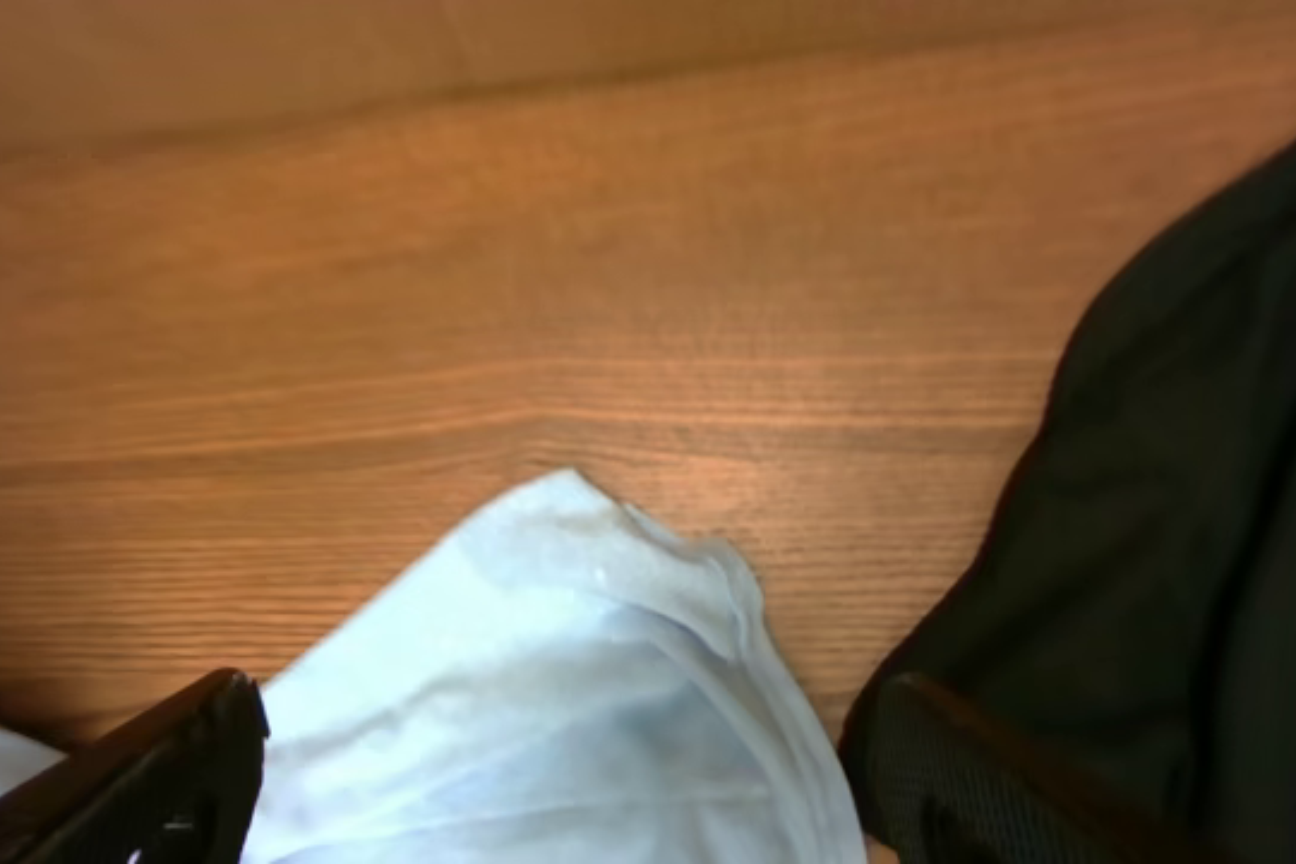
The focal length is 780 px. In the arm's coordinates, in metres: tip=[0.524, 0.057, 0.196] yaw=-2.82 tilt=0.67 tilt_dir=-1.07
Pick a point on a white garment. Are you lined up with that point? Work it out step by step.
White garment: pixel (550, 711)
Going straight down, the gripper lands at: (645, 645)
Offset right in the image ≈ -0.035 m
Offset up in the image ≈ -0.024 m
Image right, in the arm's axes = (cos(yaw), sin(yaw)) = (cos(-2.82), sin(-2.82)) = (-0.949, -0.316)
Image up, in the arm's axes = (-sin(yaw), cos(yaw)) = (0.316, -0.949)
Move = offset right · image right + offset up · image up = -0.035 · (-0.949, -0.316) + (-0.024) · (0.316, -0.949) = (0.026, 0.034) m
New position = tip + move = (0.524, 0.057) + (0.026, 0.034) = (0.550, 0.091) m
Length of the move = √(0.026² + 0.034²) = 0.043 m
Lined up (within 0.02 m)? 0.043 ≥ 0.02, so no
